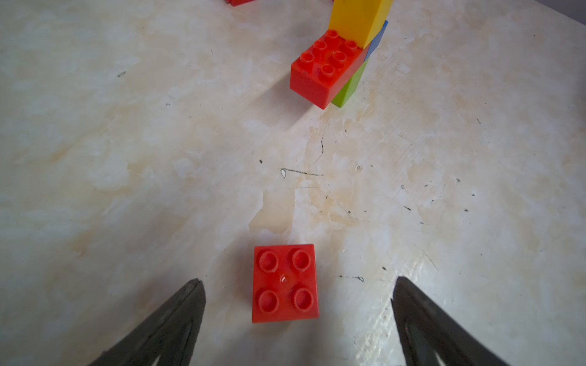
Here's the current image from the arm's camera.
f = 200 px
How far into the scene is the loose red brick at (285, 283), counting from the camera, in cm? Somewhere near 10.2cm.
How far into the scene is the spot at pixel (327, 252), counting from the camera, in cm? Somewhere near 14.6cm.
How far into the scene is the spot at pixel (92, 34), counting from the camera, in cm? Somewhere near 20.7cm.
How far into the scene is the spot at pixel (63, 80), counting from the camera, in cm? Somewhere near 18.1cm.
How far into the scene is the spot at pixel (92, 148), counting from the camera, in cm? Somewhere near 15.8cm.
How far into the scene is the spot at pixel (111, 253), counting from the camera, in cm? Somewhere near 13.1cm.
